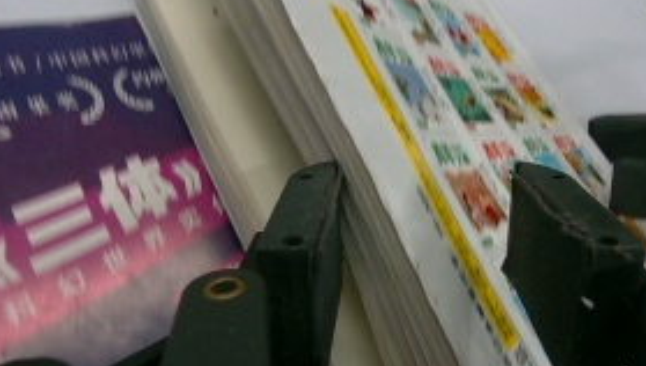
The thick white-covered book at <417, 86> sits 15.8 cm from the camera.
The dark purple book at <70, 214> sits 12.1 cm from the camera.
The spot at <295, 323> sits 7.3 cm from the camera.
The spot at <387, 45> sits 16.0 cm from the camera.
The spot at <461, 184> sits 14.2 cm from the camera.
The spot at <202, 360> sits 5.8 cm from the camera.
Of the spot at <457, 167> and the spot at <297, 96>, the one in front from the camera's view is the spot at <297, 96>.
The image puts the spot at <492, 31> at a depth of 24.1 cm.
